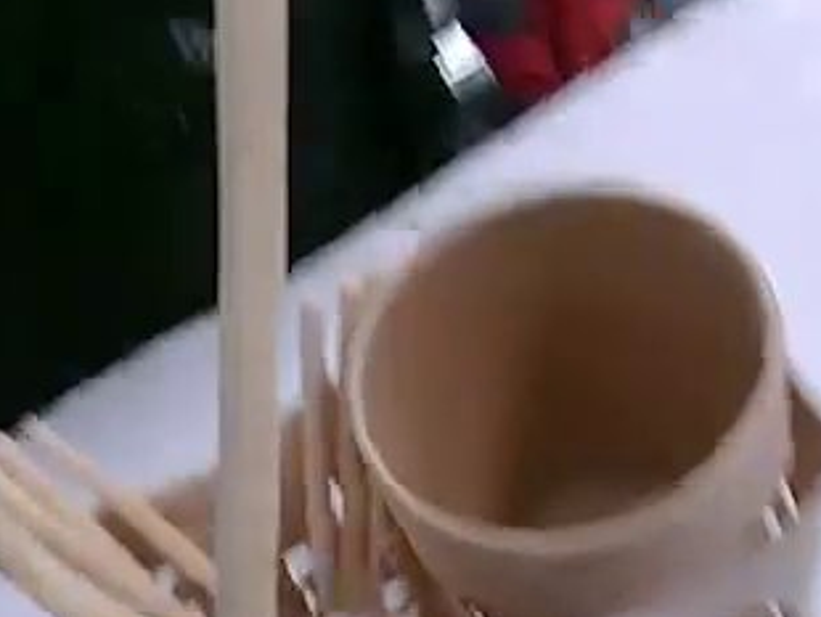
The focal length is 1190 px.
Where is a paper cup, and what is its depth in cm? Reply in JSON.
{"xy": [570, 406], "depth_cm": 26.8}
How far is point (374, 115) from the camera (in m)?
0.679
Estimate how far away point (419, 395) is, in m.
0.247
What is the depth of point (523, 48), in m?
1.444
